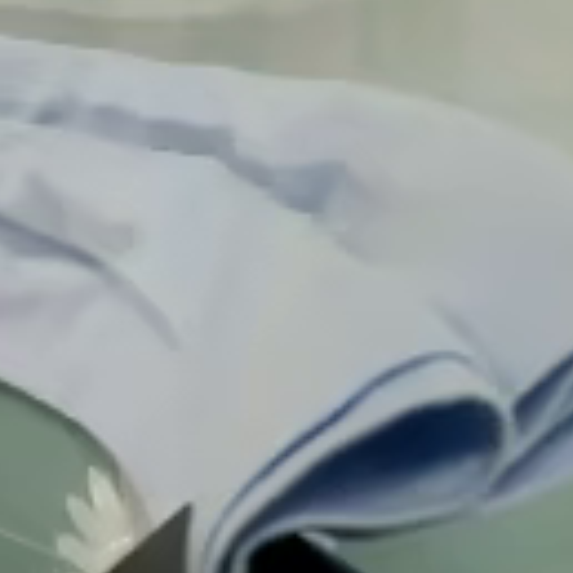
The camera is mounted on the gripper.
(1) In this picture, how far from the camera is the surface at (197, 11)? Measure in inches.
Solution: In camera coordinates, the surface at (197, 11) has a depth of 15.6 in.
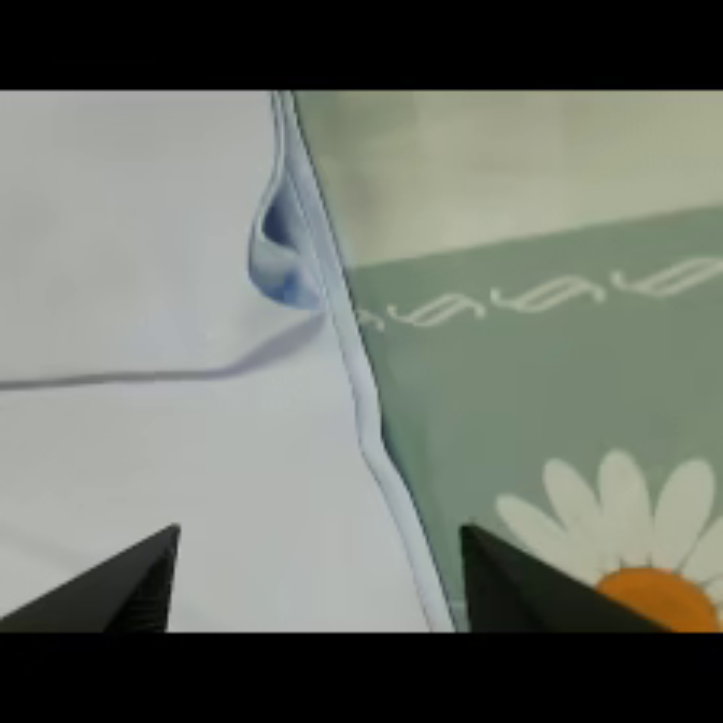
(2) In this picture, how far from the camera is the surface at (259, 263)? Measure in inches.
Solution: In camera coordinates, the surface at (259, 263) has a depth of 11.0 in.
